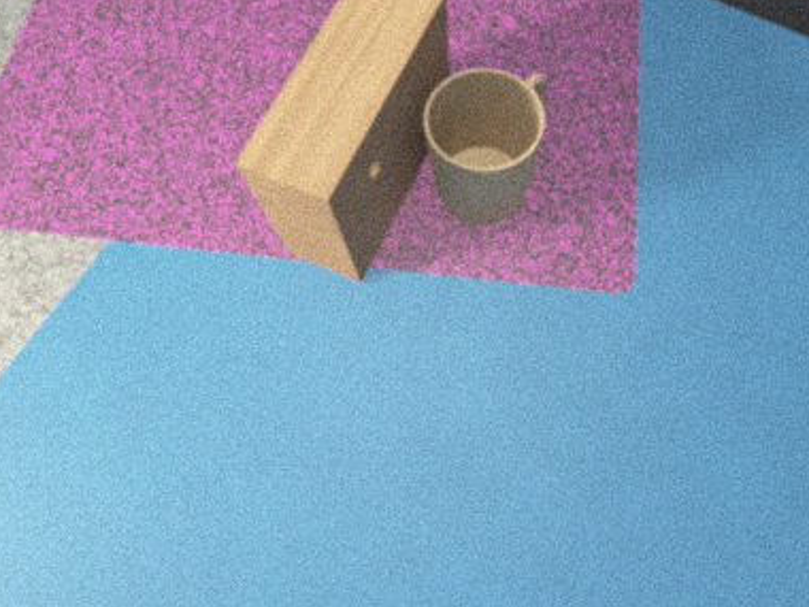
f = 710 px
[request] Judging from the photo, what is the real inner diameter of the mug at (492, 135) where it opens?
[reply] roughly 90 mm
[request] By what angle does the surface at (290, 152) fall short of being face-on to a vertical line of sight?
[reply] roughly 0 deg
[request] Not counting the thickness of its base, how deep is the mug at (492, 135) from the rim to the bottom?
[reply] roughly 111 mm
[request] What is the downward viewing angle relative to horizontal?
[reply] roughly 71 deg
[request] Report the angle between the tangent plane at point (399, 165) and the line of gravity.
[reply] roughly 0 deg
